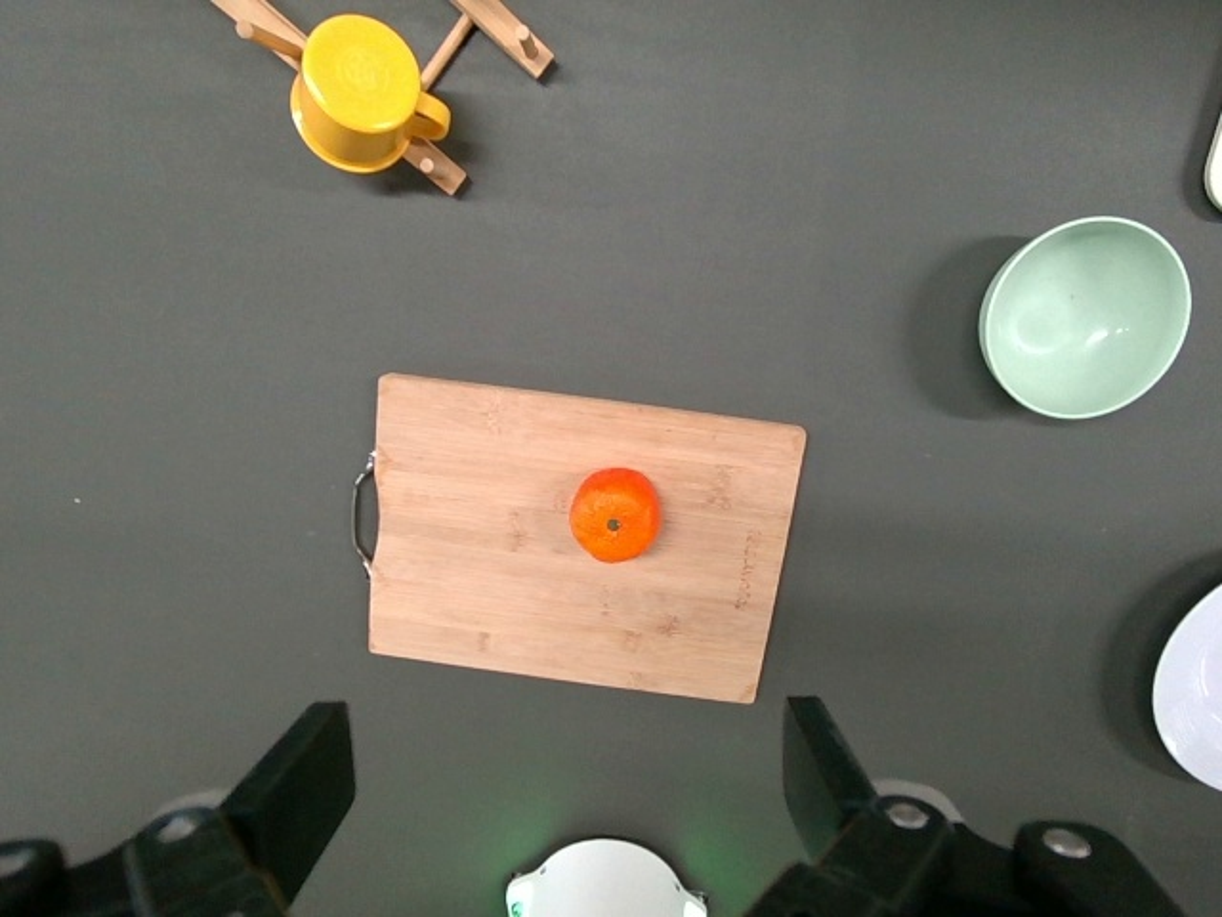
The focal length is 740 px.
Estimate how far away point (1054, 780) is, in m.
0.644
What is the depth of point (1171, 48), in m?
0.503
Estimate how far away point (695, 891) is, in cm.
68.8
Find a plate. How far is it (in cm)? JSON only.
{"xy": [1190, 667], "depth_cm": 58.5}
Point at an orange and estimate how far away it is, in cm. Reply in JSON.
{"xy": [617, 511], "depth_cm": 52.3}
